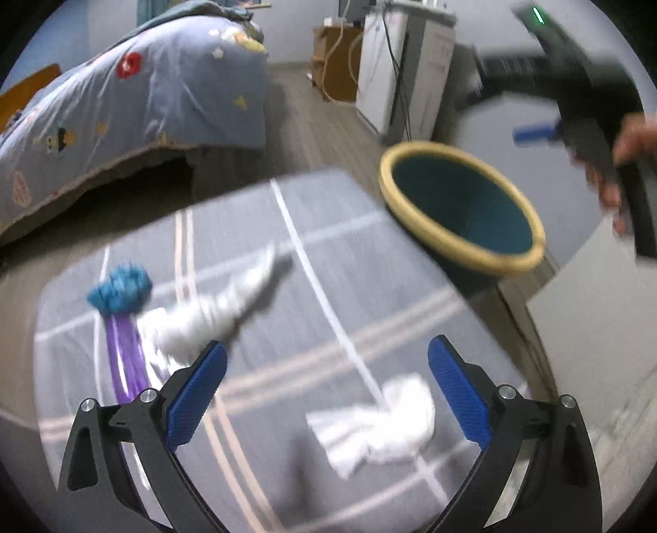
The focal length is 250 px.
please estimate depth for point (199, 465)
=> Roughly 13.0 centimetres
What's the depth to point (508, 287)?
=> Roughly 52.7 centimetres
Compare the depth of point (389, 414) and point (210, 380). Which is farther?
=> Point (389, 414)
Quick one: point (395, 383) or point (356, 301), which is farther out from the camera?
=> Point (356, 301)
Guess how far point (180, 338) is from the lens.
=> Roughly 15.9 centimetres
